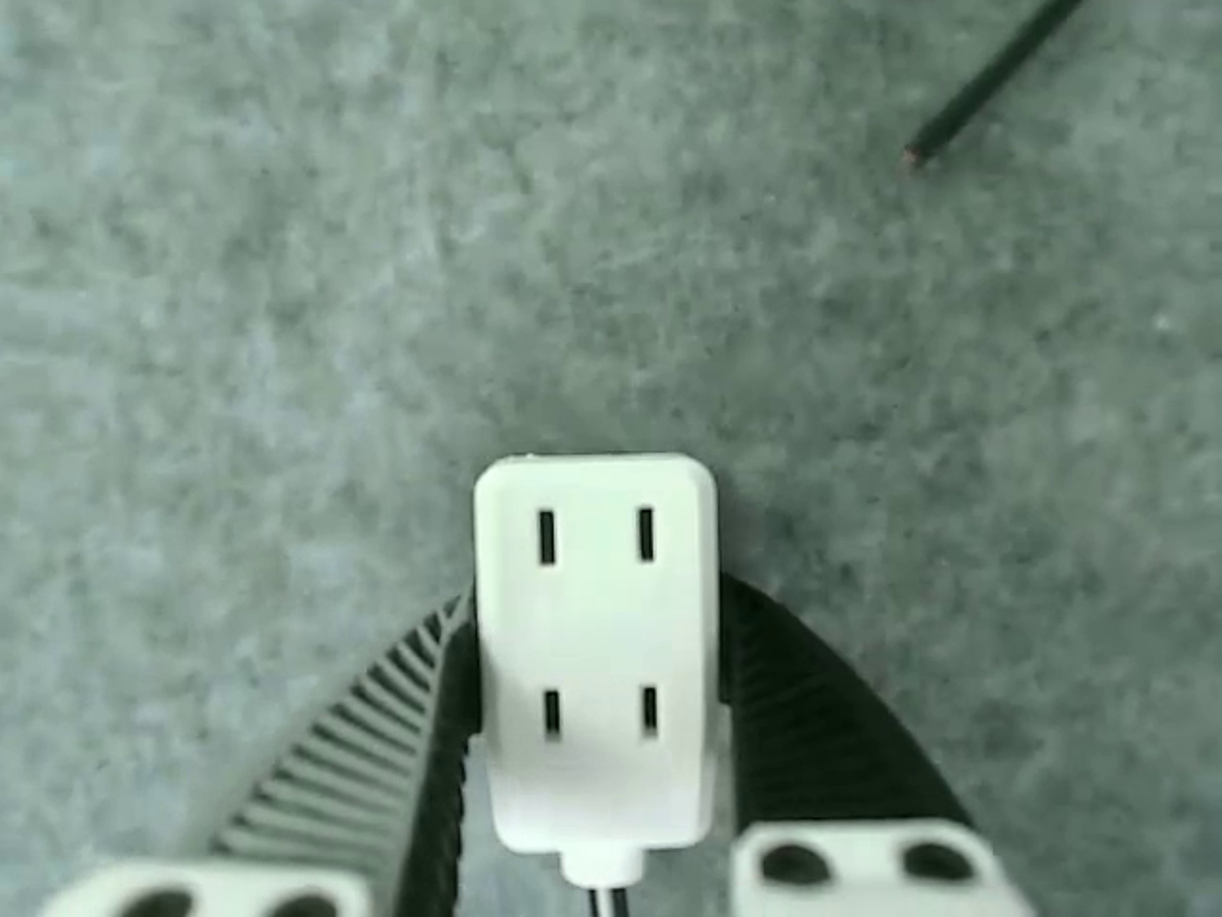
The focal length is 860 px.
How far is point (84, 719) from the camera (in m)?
0.122
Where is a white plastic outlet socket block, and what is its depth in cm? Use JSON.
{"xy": [596, 545], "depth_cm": 10.0}
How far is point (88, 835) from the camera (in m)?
0.125
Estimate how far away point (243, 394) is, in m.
0.112
